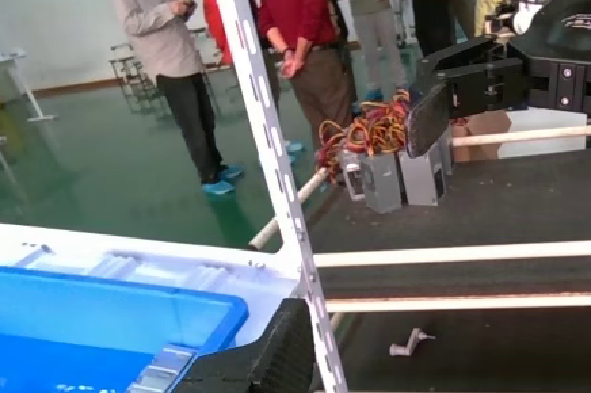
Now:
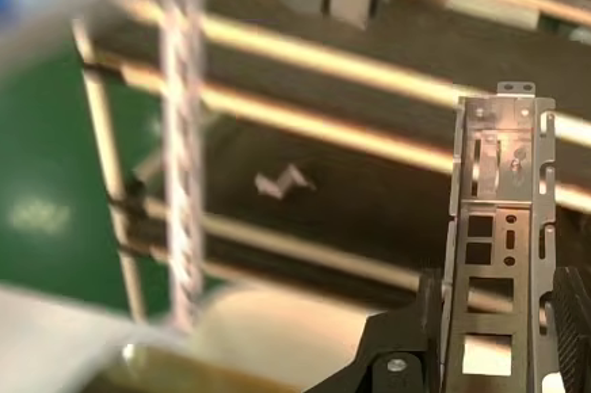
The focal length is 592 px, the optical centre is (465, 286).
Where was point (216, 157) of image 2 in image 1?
[351, 342]
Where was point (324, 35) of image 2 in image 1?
[407, 225]
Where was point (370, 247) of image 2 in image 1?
[488, 378]
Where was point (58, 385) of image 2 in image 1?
out of view
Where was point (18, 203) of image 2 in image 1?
out of view
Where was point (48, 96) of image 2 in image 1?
hidden
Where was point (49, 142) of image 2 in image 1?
hidden
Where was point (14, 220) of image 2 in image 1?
out of view
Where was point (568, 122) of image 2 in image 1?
out of view
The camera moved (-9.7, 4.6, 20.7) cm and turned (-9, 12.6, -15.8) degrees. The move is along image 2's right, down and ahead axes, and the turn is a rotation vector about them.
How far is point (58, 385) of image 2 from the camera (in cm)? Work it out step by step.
Match in image 1: out of view, so can't triangulate
Estimated depth ~ 51.0 cm
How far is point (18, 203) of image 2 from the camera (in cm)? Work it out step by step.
Match in image 1: out of view, so can't triangulate
Estimated depth ~ 162.3 cm
